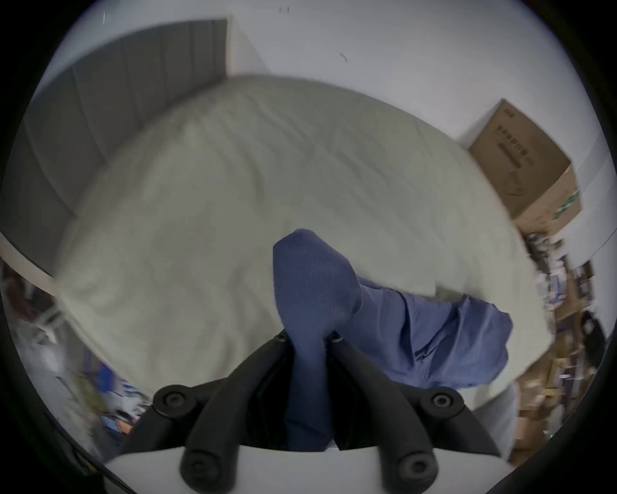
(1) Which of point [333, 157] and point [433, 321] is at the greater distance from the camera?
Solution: point [333, 157]
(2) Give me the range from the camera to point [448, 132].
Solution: 728 mm
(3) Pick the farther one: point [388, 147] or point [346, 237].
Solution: point [388, 147]
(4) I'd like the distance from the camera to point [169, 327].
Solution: 151 mm
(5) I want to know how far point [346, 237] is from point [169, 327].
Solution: 246 mm
